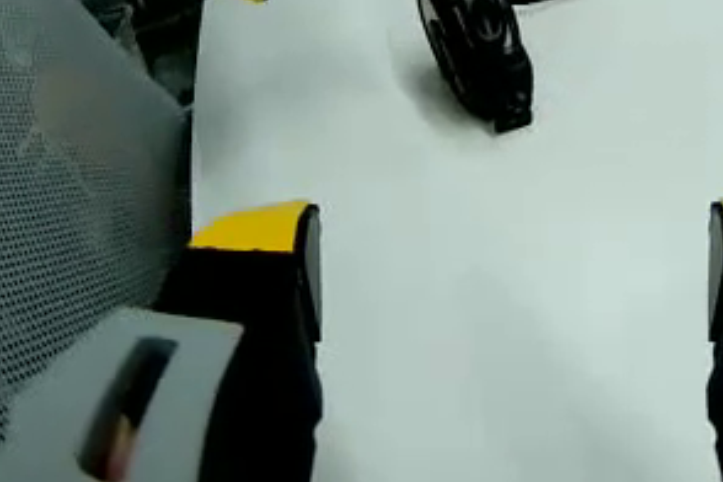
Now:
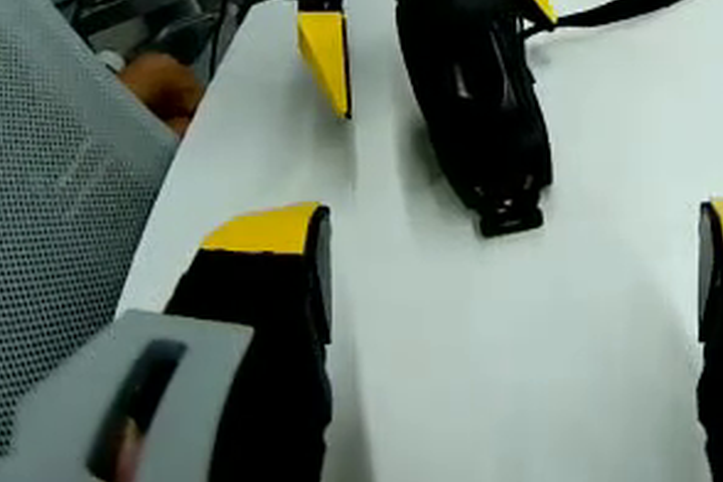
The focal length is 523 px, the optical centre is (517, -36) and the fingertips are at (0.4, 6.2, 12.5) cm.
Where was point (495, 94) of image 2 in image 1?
[502, 38]
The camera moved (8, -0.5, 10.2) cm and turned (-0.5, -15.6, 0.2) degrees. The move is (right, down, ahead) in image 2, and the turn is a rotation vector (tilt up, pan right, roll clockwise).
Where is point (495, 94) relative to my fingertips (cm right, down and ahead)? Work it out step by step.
In image 1: (502, 38)
Lens distortion: small
With the camera's turn undone = (502, 38) rotated by (0.5, 15.6, -0.2) degrees = (647, 35)
Disparity in x = 647 − 495 = 152 px
Pixels from centre = 647 − 517 = 130 px
Depth = (focal length × move right − pixels from centre × move ahead) ÷ disparity = (523 × 8 − 130 × 10.2) ÷ 152 = (4184 − 1326) ÷ 152 = 2858 ÷ 152 = 18.8 cm
Right of the camera = (x − centre x) × depth ÷ focal length = (495 − 517) × 18.8 ÷ 523 = -0.8 cm
Down from the camera = (y − centre y) × depth ÷ focal length = (94 − (-36)) × 18.8 ÷ 523 = 4.7 cm
From the fingertips = (right, down, depth) − fingertips = (-0.8, 4.7, 18.8) − (0.4, 6.2, 12.5) = (-1.2, -1.5, 6.3) cm
Between the fingers? no
